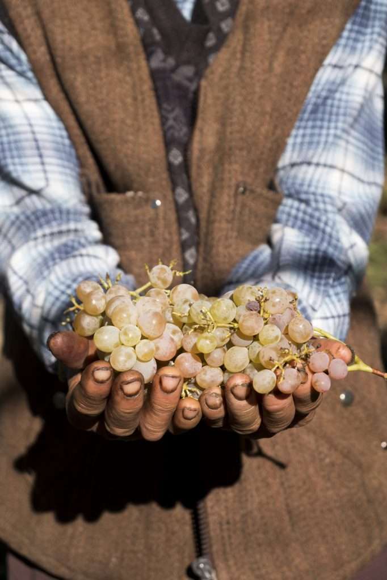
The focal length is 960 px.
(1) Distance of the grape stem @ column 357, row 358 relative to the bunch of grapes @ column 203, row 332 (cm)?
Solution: The distance is about 11.8 cm.
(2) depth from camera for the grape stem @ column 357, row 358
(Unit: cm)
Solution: 68.3 cm from the camera.
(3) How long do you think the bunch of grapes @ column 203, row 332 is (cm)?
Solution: That's around 21.4 cm.
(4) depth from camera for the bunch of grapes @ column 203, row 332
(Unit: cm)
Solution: Estimated at 64.7 cm.
